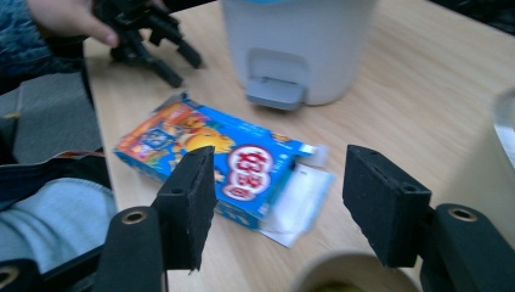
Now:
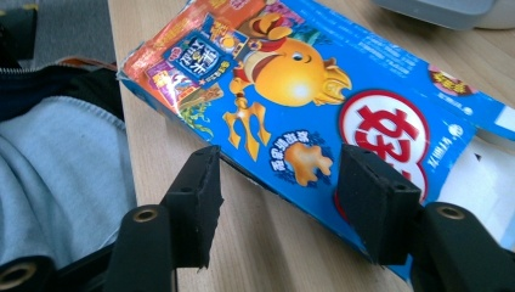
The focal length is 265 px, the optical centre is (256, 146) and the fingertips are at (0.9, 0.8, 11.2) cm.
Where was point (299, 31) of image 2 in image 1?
[207, 123]
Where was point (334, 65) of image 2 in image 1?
[226, 136]
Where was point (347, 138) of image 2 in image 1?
[231, 166]
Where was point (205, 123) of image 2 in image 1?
[160, 165]
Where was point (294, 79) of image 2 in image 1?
[205, 144]
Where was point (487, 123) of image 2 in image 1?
[297, 151]
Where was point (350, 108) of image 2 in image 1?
[233, 153]
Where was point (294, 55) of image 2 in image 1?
[205, 134]
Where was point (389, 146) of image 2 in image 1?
[253, 167]
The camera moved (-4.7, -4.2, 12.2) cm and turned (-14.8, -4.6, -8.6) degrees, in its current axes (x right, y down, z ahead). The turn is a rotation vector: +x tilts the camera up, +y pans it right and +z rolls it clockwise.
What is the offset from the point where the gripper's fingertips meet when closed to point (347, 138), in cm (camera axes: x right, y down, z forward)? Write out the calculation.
Match in image 1: (231, 166)
Lens distortion: small
With the camera's turn undone = (231, 166) rotated by (14.8, 4.6, 8.6) degrees = (255, 95)
Disparity in x = 255 - 347 = -92 px
Pixels from centre = 255 - 256 = -1 px
Depth = (focal length * move right - pixels from centre * move ahead) / disparity = (265 * (-4.7) - (-1) * 12.2) / (-92) = (-1245.5 - (-12.2)) / (-92) = -1233.3 / (-92) = 13.4 cm
Right of the camera = (x - centre x) * depth / focal length = (347 - 256) * 13.4 / 265 = 4.6 cm
Down from the camera = (y - centre y) * depth / focal length = (138 - 146) * 13.4 / 265 = -0.4 cm
Offset = (right, down, depth) - fingertips = (4.6, -0.4, 13.4) - (0.9, 0.8, 11.2) = (3.7, -1.2, 2.2) cm
Between the fingers? no
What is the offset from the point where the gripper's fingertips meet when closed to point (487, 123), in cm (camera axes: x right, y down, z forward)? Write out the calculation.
Match in image 1: (297, 151)
Lens distortion: small
With the camera's turn undone = (297, 151) rotated by (14.8, 4.6, 8.6) degrees = (325, 89)
Disparity in x = 325 - 487 = -162 px
Pixels from centre = 325 - 256 = 69 px
Depth = (focal length * move right - pixels from centre * move ahead) / disparity = (265 * (-4.7) - 69 * 12.2) / (-162) = (-1245.5 - 841.8) / (-162) = -2087.3 / (-162) = 12.9 cm
Right of the camera: about 11.4 cm
Down from the camera: about -1.1 cm
Offset = (right, down, depth) - fingertips = (11.4, -1.1, 12.9) - (0.9, 0.8, 11.2) = (10.5, -1.9, 1.7) cm
Between the fingers? no
